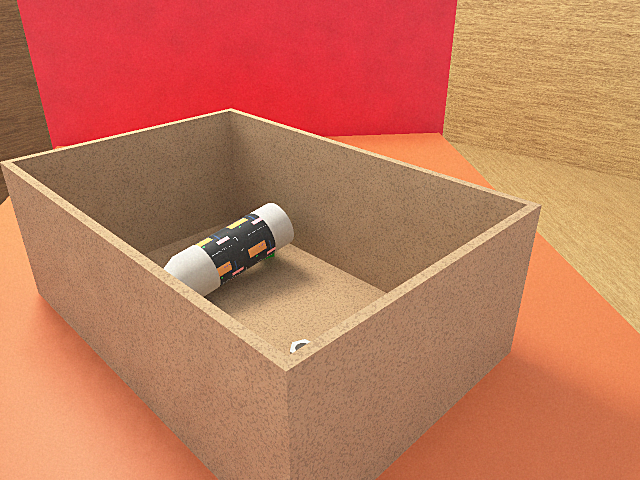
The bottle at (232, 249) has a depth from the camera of 32.6 inches.
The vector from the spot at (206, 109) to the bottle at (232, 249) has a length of 30.9 inches.
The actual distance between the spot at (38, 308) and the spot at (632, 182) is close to 153.6 inches.
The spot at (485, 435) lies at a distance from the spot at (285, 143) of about 21.4 inches.
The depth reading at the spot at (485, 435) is 24.2 inches.
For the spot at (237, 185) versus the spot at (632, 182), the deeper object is the spot at (632, 182).
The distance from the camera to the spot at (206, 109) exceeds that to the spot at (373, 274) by 24.6 inches.
